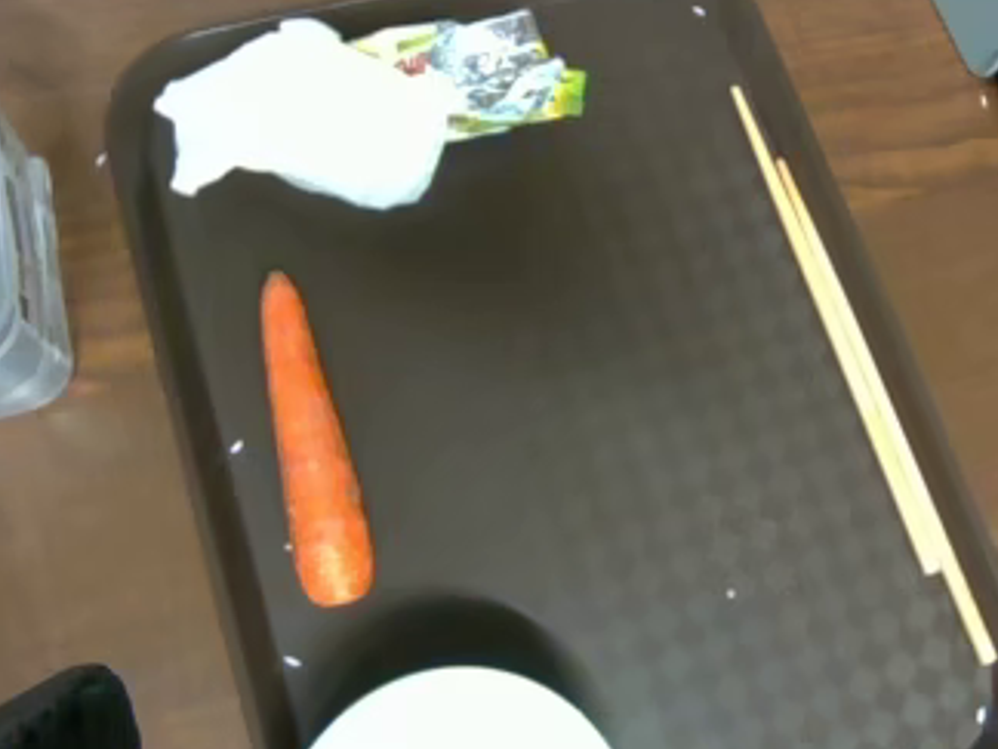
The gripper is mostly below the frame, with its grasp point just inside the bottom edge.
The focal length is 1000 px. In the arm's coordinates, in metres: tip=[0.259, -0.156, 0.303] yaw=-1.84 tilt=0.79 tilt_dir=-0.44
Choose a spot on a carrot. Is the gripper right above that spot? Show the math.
Carrot: pixel (318, 479)
Going straight down, the gripper lands at: (475, 700)
Gap right in the image ≈ -0.062 m
Gap up in the image ≈ 0.078 m
Image right, in the arm's axes = (cos(yaw), sin(yaw)) = (cos(-1.84), sin(-1.84)) = (-0.266, -0.964)
Image up, in the arm's axes = (-sin(yaw), cos(yaw)) = (0.964, -0.266)
Move = gap right · image right + gap up · image up = -0.062 · (-0.266, -0.964) + 0.078 · (0.964, -0.266) = (0.092, 0.039) m
New position = tip + move = (0.259, -0.156) + (0.092, 0.039) = (0.351, -0.117) m
Length of the move = √(0.092² + 0.039²) = 0.100 m
Lined up (within 0.02 m)? 0.100 ≥ 0.02, so no
